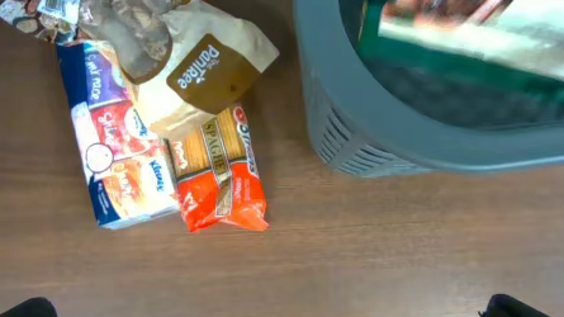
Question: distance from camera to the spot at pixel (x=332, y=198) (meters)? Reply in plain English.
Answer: The distance between the lens and the spot at pixel (x=332, y=198) is 0.434 m.

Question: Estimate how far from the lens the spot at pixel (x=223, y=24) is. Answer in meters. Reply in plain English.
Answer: In this image, the depth of the spot at pixel (x=223, y=24) is roughly 0.404 m.

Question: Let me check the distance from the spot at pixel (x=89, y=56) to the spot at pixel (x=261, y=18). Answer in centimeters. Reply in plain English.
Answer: The straight-line distance between the spot at pixel (x=89, y=56) and the spot at pixel (x=261, y=18) is 19.1 cm.

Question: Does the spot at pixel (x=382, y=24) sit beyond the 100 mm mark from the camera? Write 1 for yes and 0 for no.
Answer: 1

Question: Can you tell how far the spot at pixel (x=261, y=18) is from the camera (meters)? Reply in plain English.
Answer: In camera coordinates, the spot at pixel (x=261, y=18) has a depth of 0.476 m.

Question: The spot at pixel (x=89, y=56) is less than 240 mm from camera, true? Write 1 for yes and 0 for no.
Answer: 0

